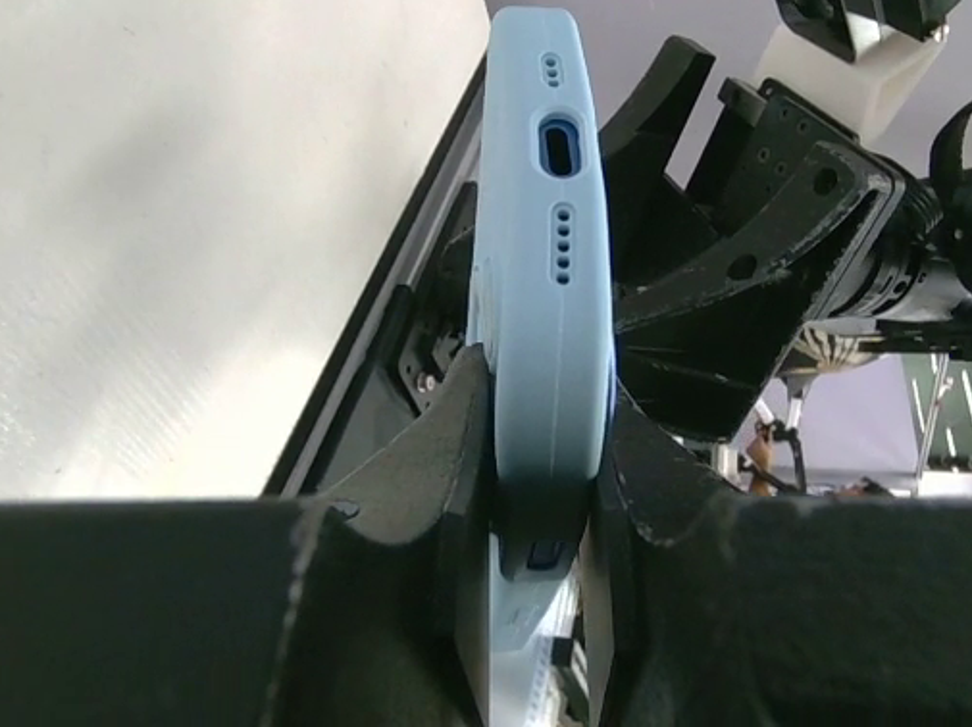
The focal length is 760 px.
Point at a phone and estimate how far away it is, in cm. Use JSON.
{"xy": [541, 274], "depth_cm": 8.9}
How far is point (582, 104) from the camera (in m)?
0.105
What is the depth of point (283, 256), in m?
0.390
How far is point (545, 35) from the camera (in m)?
0.116
